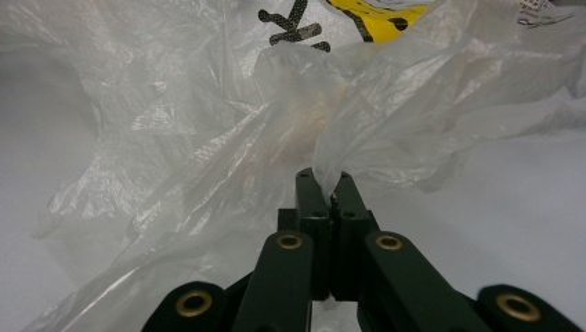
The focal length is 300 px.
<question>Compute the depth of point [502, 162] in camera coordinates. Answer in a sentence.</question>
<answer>Point [502, 162] lies at roughly 22.0 centimeters from the camera.</answer>
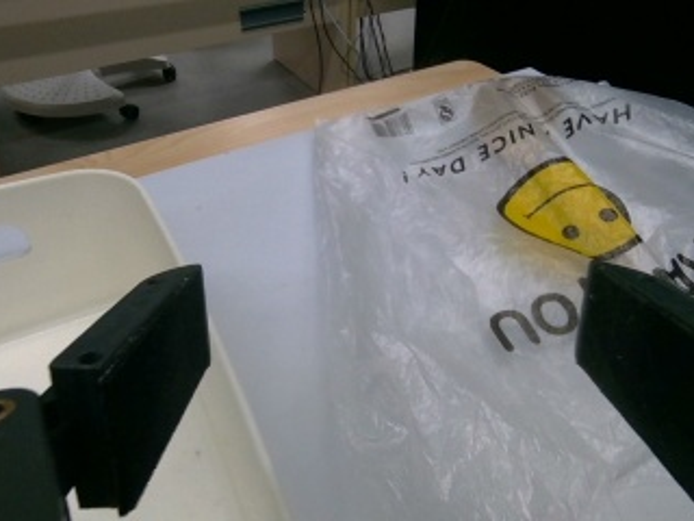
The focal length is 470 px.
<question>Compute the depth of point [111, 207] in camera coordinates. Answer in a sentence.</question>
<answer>Point [111, 207] lies at roughly 24.6 centimeters from the camera.</answer>
